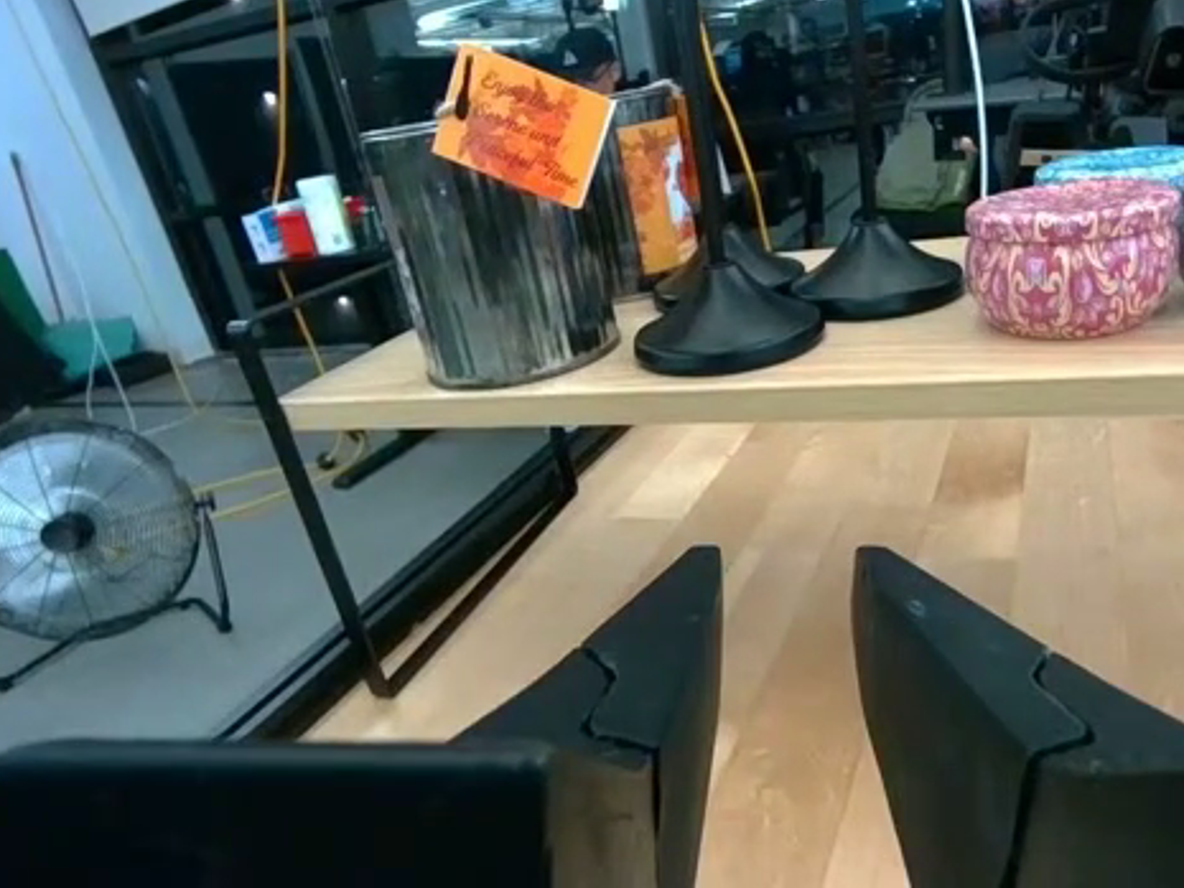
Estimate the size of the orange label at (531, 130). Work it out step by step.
Real size ~ 4.9 cm
Endpoints: (447, 96), (596, 156)
Size in pixels = sqrt((596 - 447)**2 + (156 - 96)**2) = 161 px
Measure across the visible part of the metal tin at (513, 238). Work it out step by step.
Real size ~ 7.0 cm
Endpoints: (397, 271), (586, 218)
Size in pixels = sqrt((586 - 397)**2 + (271 - 218)**2) = 196 px
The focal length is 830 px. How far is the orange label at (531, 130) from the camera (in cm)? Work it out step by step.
Distance = focal length * real size / size in pixels = 830 * 4.9 / 161 = 25.3 cm
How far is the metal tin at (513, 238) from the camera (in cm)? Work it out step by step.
Distance = focal length * real size / size in pixels = 830 * 7.0 / 196 = 29.6 cm
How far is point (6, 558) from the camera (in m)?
2.031
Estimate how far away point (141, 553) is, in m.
2.105
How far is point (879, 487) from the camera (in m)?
0.507
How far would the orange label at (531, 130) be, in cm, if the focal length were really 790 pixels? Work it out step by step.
Distance = focal length * real size / size in pixels = 790 * 4.9 / 161 = 24.0 cm
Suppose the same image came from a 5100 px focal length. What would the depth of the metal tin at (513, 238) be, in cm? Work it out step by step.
Distance = focal length * real size / size in pixels = 5100 * 7.0 / 196 = 182.1 cm
